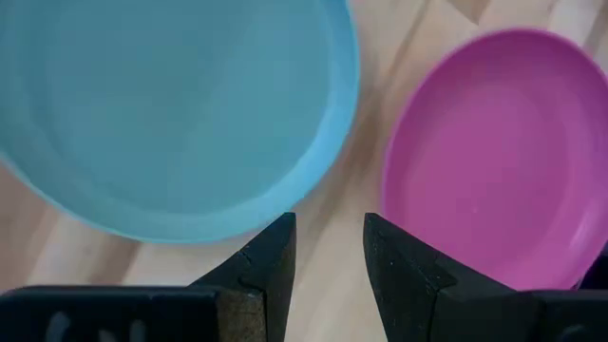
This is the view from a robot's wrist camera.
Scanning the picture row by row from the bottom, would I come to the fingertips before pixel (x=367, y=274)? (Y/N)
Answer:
N
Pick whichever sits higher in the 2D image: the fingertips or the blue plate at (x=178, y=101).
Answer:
the blue plate at (x=178, y=101)
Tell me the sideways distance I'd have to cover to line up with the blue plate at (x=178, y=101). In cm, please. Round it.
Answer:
left by 8
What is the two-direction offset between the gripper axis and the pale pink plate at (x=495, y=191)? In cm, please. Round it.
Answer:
right by 13; down by 4
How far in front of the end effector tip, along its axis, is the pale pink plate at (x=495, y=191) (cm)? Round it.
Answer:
12
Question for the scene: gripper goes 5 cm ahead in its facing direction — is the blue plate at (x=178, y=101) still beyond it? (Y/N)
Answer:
Y
